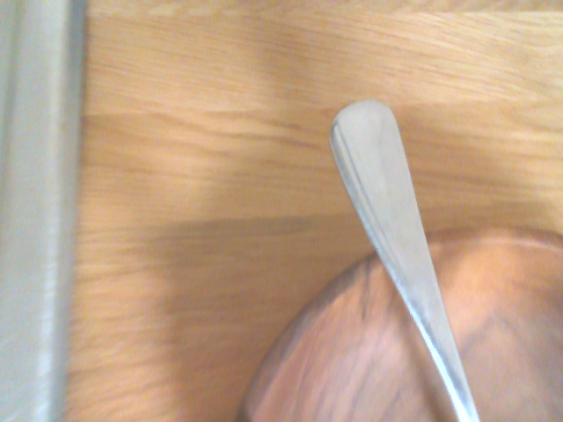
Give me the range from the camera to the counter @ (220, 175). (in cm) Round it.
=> approximately 24 cm
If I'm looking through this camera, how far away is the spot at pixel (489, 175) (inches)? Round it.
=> approximately 10 in
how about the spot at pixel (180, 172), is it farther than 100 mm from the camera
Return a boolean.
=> true
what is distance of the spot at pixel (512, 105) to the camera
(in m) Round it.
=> approximately 0.26 m
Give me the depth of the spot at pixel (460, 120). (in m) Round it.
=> approximately 0.26 m
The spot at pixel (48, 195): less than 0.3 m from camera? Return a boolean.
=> true
